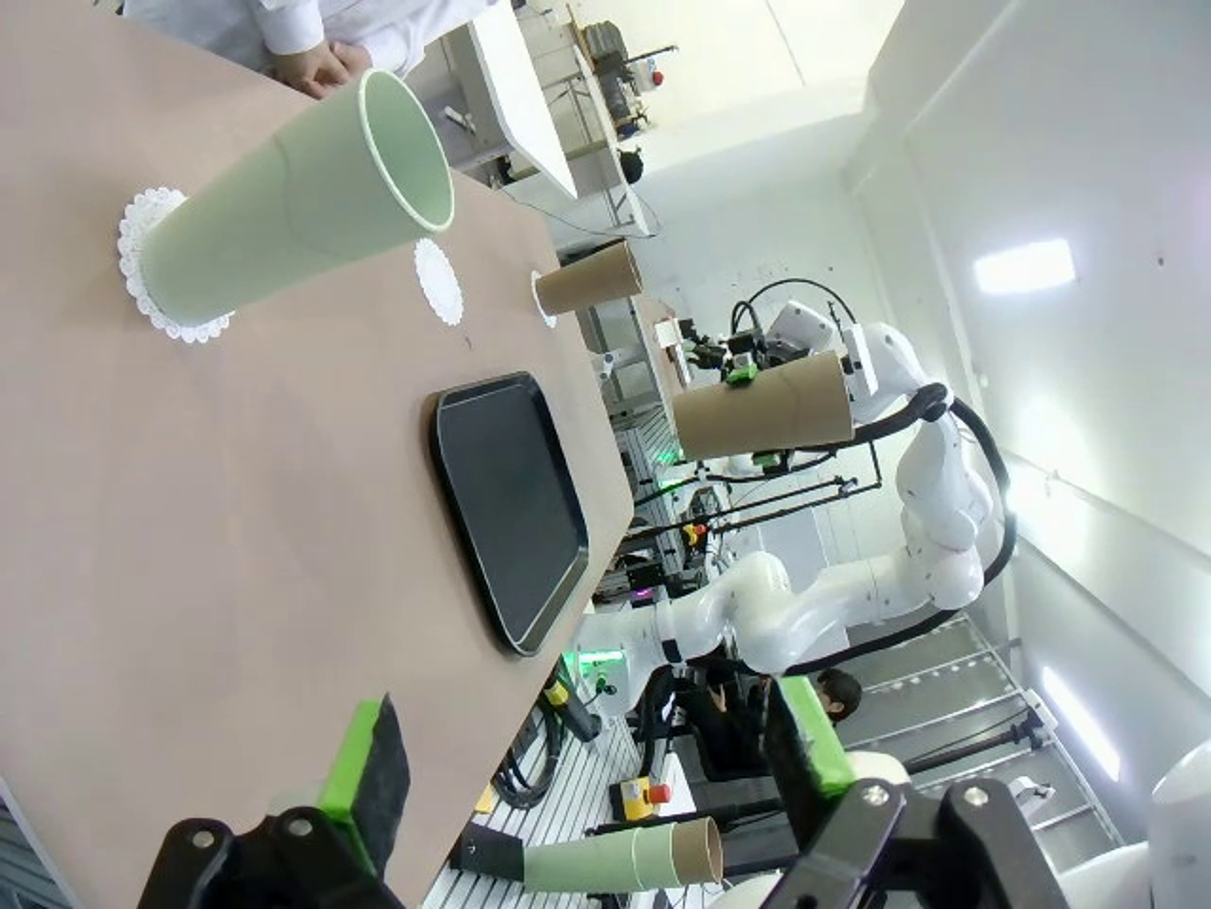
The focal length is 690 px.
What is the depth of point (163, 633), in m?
0.262
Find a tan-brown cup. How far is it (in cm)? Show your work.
Location: (797, 402)
Edges: (677, 425), (846, 394)
Size in the image = sqrt((846 - 677)^2 + (425 - 394)^2) = 172 px
True size: about 16.2 cm
Depth = focal length * true size / size in the image = 690 * 16.2 / 172 = 65.0 cm
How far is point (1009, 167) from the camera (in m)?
2.621
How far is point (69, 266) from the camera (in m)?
0.244
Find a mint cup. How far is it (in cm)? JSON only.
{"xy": [351, 180], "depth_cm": 25.6}
